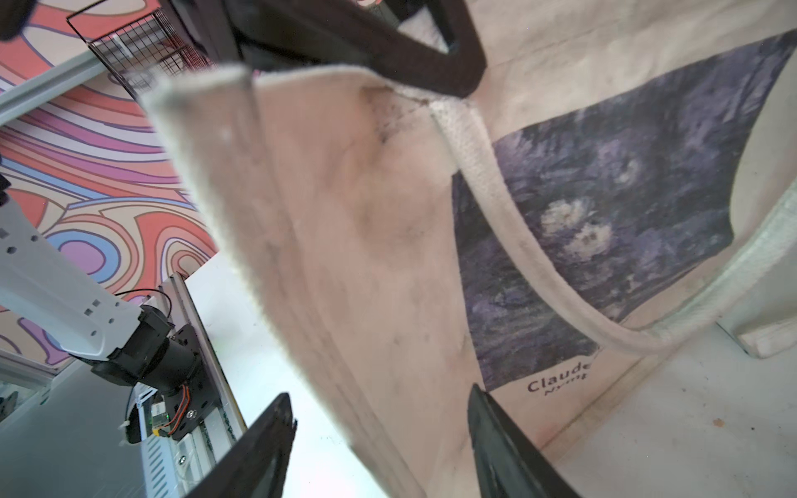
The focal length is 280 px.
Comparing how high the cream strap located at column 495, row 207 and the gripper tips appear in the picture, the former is higher.
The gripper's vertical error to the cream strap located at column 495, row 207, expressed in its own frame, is 0.05 m up.
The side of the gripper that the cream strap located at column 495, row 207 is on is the right.
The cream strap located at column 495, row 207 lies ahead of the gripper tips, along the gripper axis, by 0.05 m.
